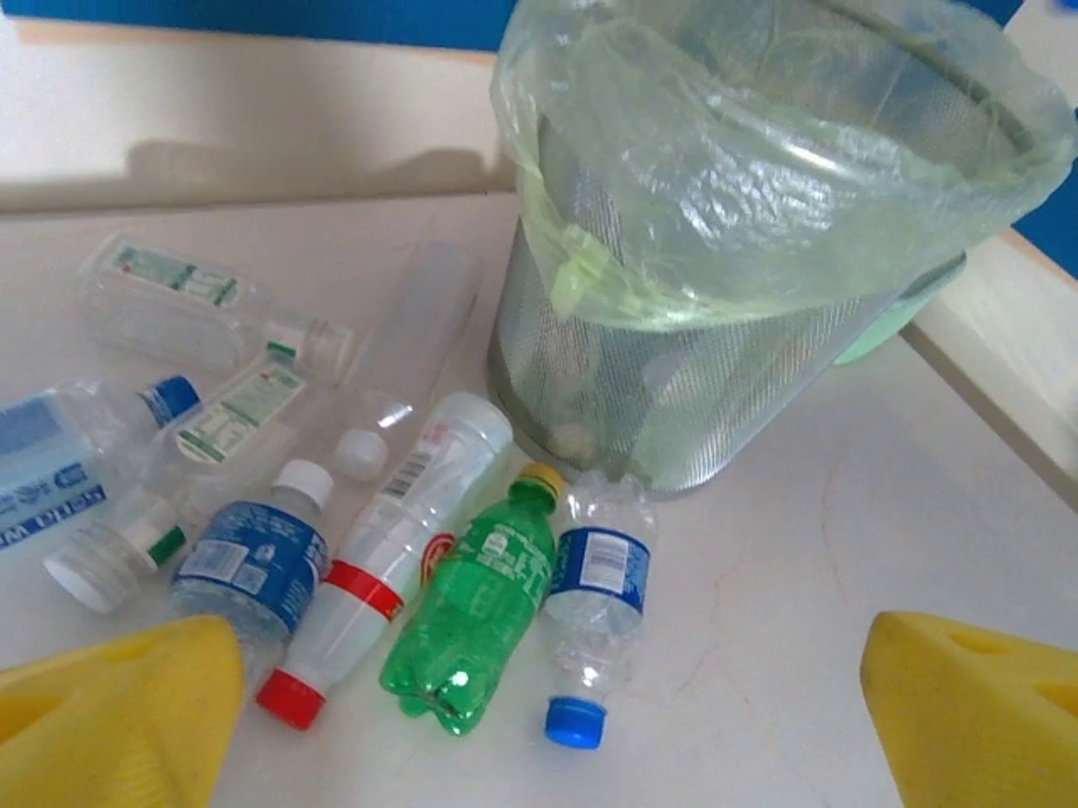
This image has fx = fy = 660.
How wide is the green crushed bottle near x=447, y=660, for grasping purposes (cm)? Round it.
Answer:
6 cm wide.
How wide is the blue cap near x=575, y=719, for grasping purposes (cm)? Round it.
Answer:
3 cm wide.
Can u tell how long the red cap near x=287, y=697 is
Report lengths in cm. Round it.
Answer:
3 cm or so.
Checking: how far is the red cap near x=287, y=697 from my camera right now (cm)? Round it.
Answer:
The red cap near x=287, y=697 sits about 31 cm away.
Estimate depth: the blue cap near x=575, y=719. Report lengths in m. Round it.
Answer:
The depth is 0.34 m.
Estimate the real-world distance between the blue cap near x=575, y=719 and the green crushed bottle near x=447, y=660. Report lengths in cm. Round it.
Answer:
It's about 7 cm.
